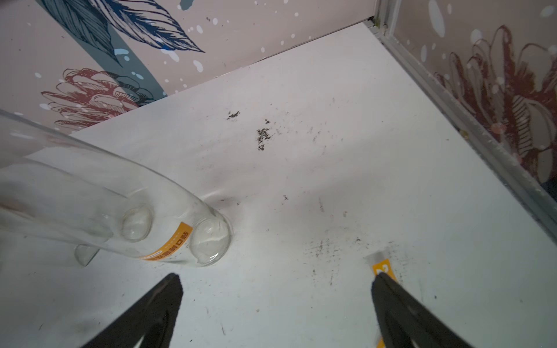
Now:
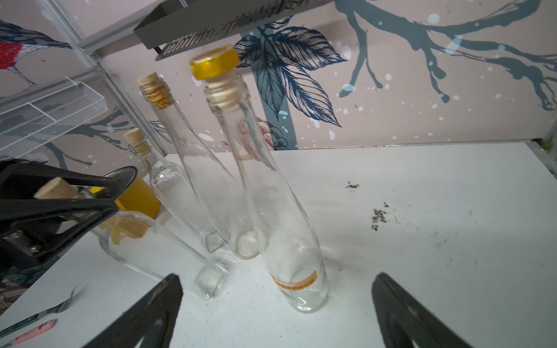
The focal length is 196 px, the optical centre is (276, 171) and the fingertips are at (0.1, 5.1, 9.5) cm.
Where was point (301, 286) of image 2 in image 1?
[174, 247]
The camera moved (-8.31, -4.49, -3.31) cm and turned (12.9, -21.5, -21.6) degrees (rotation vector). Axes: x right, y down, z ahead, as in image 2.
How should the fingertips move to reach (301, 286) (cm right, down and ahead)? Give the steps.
Match in image 1: (174, 247)
Lens distortion: small
With the camera's turn undone = (174, 247) rotated by (-12.9, 21.5, 21.6) degrees = (222, 258)
Parallax in x = 222 − 301 = -79 px
Pixels from centre = 222 − 276 = -54 px
Depth = (focal length × move right − pixels from centre × move ahead) / parallax = (196 × (-8.31) − (-54) × (-3.31)) / (-79) = (-1628.76 − 178.74) / (-79) = -1807.5 / (-79) = 22.9 cm
Right of the camera ≈ 2.9 cm
Down from the camera ≈ 12.5 cm
From the fingertips = (right, down, depth) − fingertips = (2.9, 12.5, 22.9) − (0.1, 5.1, 9.5) = (2.8, 7.4, 13.4) cm
Is that point where the fingertips would close? no
